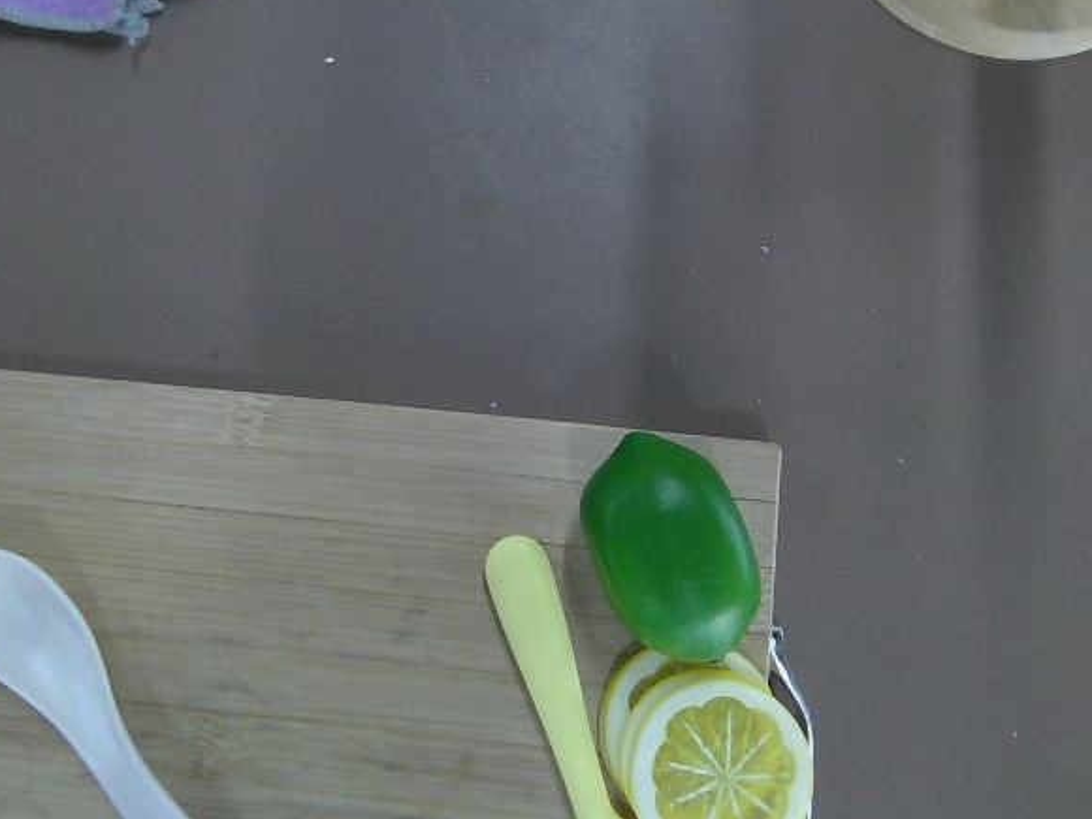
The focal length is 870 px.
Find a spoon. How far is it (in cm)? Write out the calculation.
Position in the image: (520, 577)
Edges: (527, 689), (578, 674)
Size in the image = sqrt((578 - 527)^2 + (689 - 674)^2) = 53 px
Real size: about 1.7 cm
Distance from the camera = focal length * real size / size in the image = 870 * 1.7 / 53 = 27.9 cm
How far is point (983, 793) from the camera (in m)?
0.303
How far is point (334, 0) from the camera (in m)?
0.344
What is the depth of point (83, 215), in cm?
33.5
